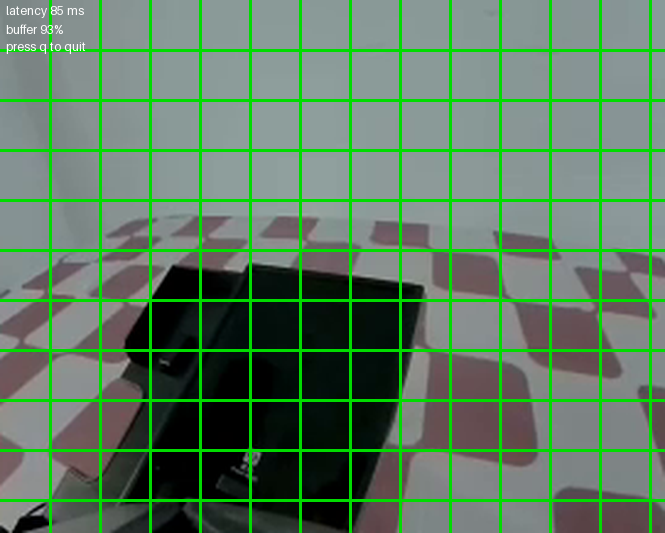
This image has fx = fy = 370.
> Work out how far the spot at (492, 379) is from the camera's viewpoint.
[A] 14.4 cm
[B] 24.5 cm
B
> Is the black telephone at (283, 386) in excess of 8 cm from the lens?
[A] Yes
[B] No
A
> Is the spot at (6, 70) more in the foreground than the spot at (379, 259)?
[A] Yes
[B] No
B
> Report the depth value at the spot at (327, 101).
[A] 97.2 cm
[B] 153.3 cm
A
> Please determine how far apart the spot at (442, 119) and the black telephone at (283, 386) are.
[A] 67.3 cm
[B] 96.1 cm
B
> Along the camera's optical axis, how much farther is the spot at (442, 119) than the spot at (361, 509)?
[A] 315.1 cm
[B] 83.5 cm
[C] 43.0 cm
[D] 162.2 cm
B
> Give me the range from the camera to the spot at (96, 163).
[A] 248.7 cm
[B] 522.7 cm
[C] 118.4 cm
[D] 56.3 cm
C
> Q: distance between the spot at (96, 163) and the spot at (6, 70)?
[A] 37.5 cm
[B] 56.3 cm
B
